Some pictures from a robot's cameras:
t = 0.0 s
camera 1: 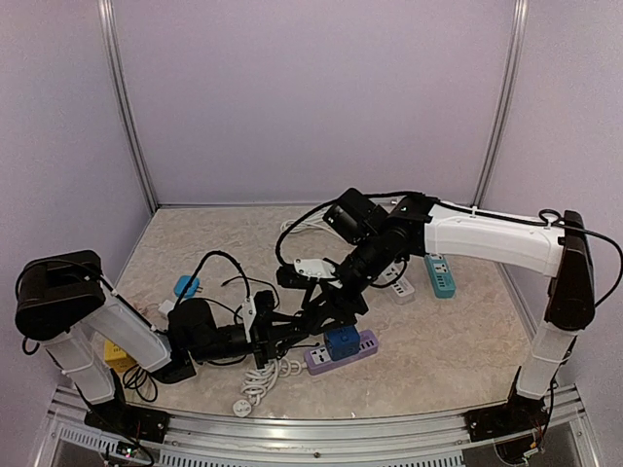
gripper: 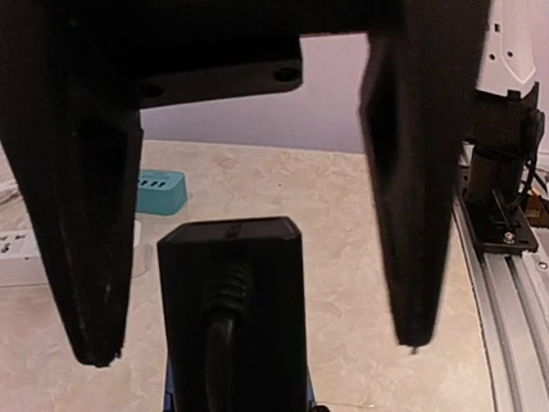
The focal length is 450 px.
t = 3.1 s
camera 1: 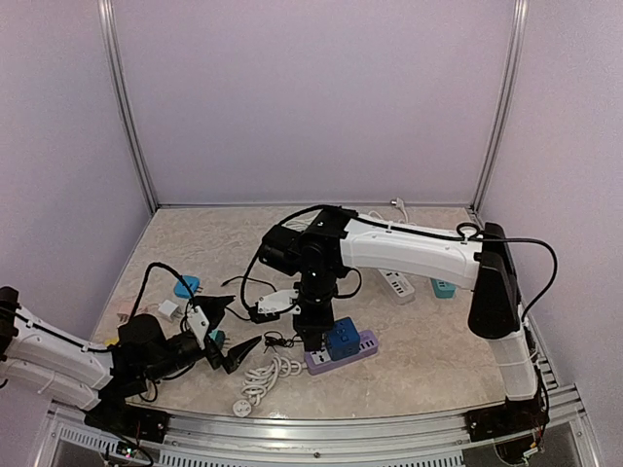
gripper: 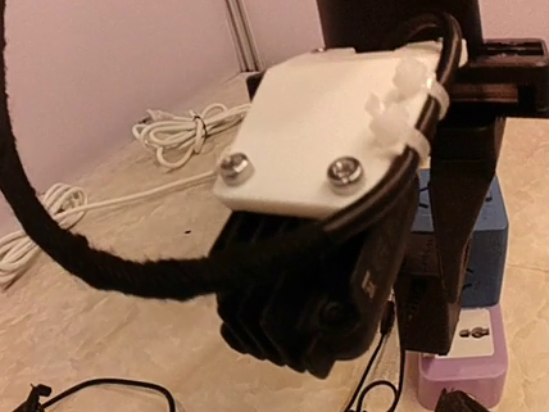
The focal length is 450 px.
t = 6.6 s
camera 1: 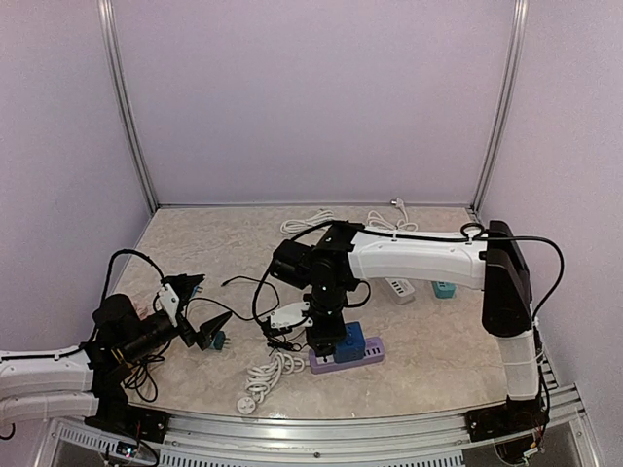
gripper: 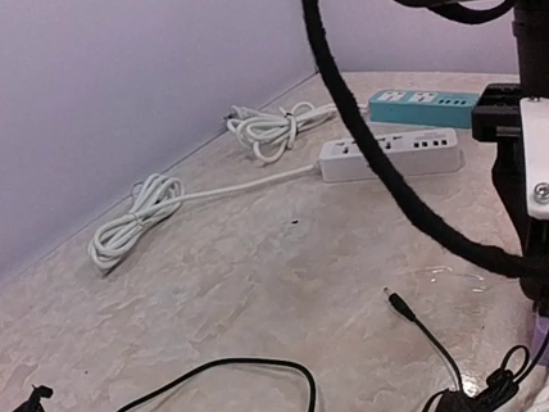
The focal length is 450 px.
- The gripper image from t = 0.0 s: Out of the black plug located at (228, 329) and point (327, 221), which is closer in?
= black plug located at (228, 329)
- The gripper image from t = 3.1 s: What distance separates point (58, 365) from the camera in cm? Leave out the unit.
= 31.8
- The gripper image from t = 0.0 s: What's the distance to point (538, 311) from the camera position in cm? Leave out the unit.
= 32.7
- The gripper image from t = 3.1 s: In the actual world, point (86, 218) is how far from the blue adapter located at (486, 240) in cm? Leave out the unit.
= 45.8
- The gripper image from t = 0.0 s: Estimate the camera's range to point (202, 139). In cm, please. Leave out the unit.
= 76.0
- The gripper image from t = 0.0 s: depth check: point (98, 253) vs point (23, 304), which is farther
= point (23, 304)
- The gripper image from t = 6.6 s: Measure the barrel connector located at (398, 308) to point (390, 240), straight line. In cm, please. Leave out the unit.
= 8.9
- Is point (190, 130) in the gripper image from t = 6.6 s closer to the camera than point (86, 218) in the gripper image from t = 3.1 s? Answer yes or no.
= No.
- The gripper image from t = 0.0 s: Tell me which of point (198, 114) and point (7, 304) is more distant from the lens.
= point (198, 114)
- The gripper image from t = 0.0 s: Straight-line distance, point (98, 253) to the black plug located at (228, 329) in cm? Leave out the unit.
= 3.4
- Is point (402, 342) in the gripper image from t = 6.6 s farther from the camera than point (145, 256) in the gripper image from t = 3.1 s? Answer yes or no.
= No.
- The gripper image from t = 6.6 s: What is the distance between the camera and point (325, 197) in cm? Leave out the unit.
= 49.7
